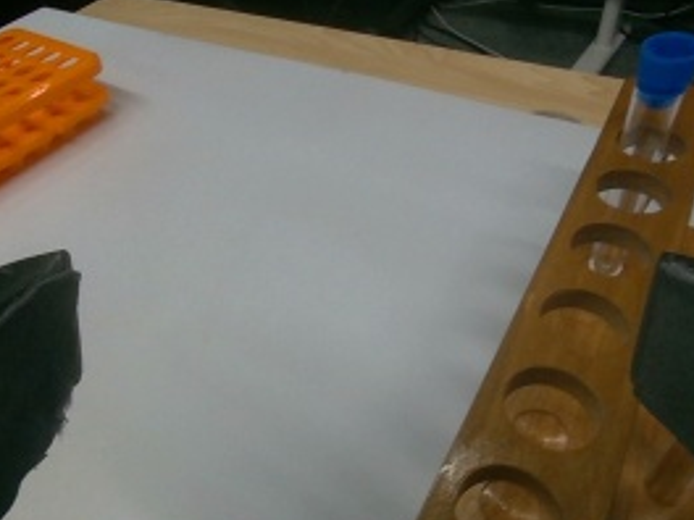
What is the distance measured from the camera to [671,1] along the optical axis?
1.755 m

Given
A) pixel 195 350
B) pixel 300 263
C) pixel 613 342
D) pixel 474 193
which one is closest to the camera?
pixel 613 342

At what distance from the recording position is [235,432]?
238 millimetres

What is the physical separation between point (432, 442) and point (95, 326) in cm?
17.2

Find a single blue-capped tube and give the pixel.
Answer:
[658,85]

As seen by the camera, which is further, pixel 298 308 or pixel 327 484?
pixel 298 308

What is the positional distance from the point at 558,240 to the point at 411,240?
12.8cm

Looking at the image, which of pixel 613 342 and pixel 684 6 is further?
pixel 684 6

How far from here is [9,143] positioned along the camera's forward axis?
1.215 feet

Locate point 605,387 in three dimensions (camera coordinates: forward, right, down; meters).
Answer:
(0.148, 0.064, 0.031)

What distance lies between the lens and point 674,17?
5.624ft

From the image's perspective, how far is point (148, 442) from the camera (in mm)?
236

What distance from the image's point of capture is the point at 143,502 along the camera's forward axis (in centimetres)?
21.9

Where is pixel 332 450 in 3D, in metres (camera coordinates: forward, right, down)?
(0.229, -0.006, 0.075)

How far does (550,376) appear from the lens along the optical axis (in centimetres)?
15.3

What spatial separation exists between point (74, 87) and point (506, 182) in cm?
30.1

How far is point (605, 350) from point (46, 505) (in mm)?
211

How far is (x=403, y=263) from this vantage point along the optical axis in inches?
11.65
